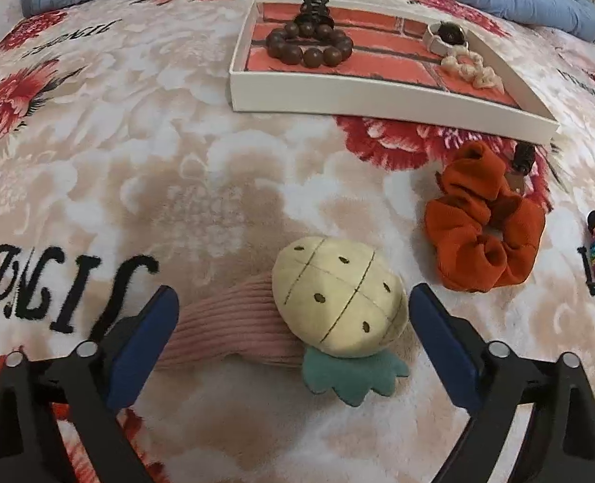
Let me know the depth of pixel (280, 128). In cm, please.
About 20.2cm.
How far is pixel (280, 128) to pixel (250, 289) (cm)?
About 12.5cm.
From where this photo was taken, how far away is pixel (250, 289) (cm)?
About 13.0cm.
What is the distance between the camera and pixel (175, 117) (cm)?
About 19.9cm.
